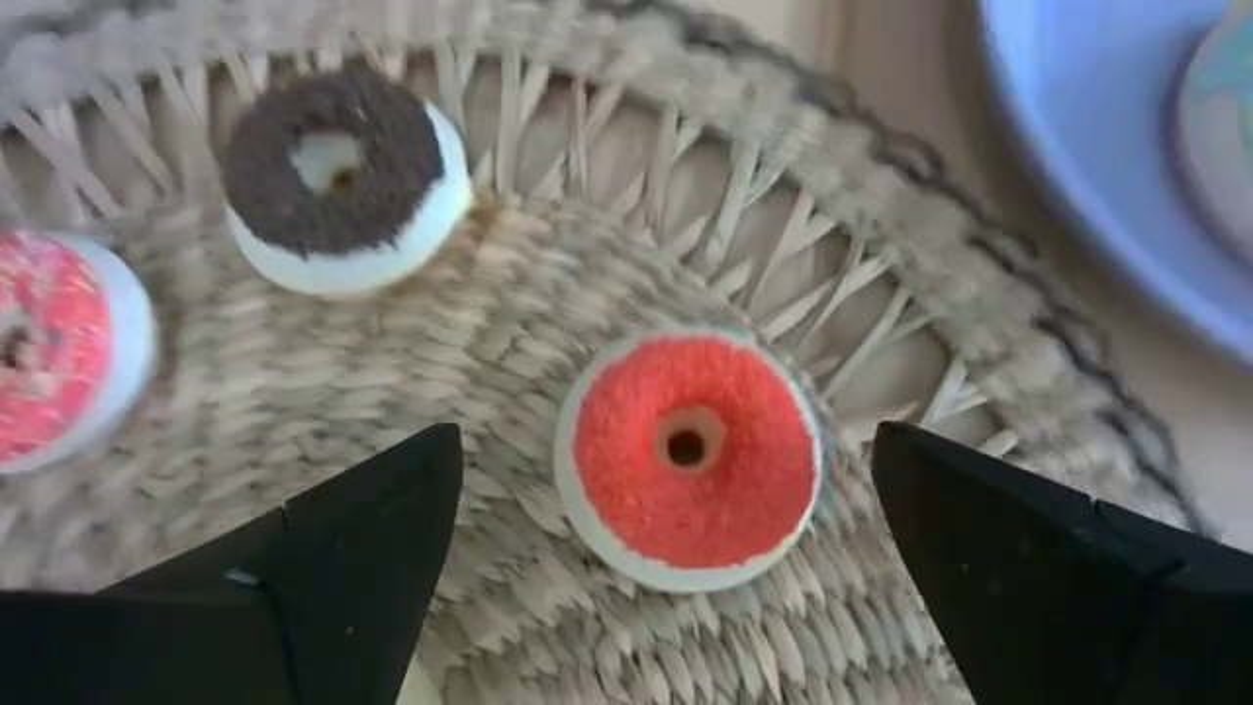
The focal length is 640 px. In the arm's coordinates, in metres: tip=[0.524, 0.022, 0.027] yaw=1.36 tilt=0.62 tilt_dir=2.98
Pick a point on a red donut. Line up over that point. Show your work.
Red donut: at (684, 457)
Going straight down, the gripper lands at: (683, 459)
Error right in the image ≈ 0.001 m
Error up in the image ≈ 0.001 m
Image right, in the arm's axes = (cos(yaw), sin(yaw)) = (cos(1.36), sin(1.36)) = (0.209, 0.978)
Image up, in the arm's axes = (-sin(yaw), cos(yaw)) = (-0.978, 0.209)
Move = error right × image right + error up × image up = 0.001 × (0.209, 0.978) + 0.001 × (-0.978, 0.209) = (-0.001, 0.001) m
New position = tip + move = (0.524, 0.022) + (-0.001, 0.001) = (0.523, 0.023) m
Length of the move = √((-0.001)² + 0.001²) = 0.001 m
Lined up already (within 0.02 m)? 0.001 < 0.02, so yes
